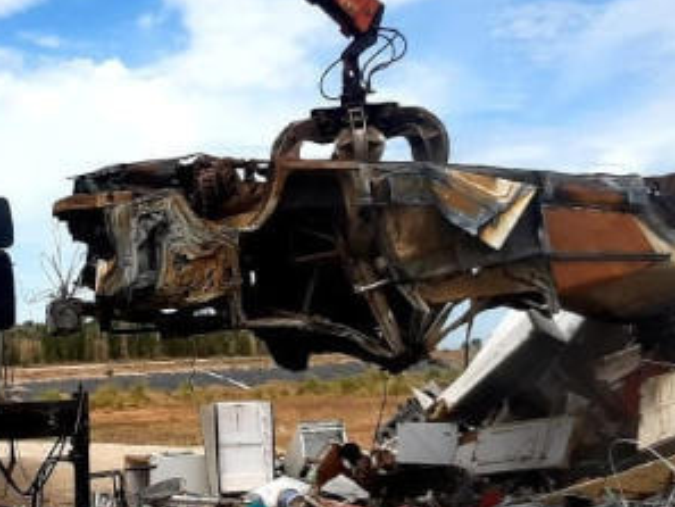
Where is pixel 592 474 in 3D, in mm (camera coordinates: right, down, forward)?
(1832, 1601, 10918)

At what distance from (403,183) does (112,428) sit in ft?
64.3

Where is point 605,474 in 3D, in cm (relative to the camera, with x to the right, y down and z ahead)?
(190, 158, 1077)

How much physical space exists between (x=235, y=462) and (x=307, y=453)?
99 centimetres

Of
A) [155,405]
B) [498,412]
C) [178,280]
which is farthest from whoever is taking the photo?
[155,405]

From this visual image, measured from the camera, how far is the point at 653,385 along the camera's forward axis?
10714 millimetres

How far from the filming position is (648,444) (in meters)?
10.3

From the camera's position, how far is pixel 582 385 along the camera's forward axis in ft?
39.0

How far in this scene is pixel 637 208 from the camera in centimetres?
989

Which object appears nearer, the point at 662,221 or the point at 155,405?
the point at 662,221

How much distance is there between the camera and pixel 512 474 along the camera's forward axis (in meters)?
11.2

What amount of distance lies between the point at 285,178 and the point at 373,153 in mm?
1132

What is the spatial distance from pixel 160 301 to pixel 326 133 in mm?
1832

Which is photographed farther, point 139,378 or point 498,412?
point 139,378

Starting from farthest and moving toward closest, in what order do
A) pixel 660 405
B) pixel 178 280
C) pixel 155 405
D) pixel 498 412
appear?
pixel 155 405, pixel 498 412, pixel 660 405, pixel 178 280

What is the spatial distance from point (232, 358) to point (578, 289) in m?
30.0

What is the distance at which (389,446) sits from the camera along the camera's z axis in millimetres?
13123

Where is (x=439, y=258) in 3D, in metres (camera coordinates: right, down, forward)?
(0.62, 0.03, 9.19)

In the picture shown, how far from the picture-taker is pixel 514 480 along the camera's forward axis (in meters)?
11.2

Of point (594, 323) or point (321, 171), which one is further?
point (594, 323)

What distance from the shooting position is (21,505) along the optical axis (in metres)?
14.8

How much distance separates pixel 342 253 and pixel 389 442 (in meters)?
4.64

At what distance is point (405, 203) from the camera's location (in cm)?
897
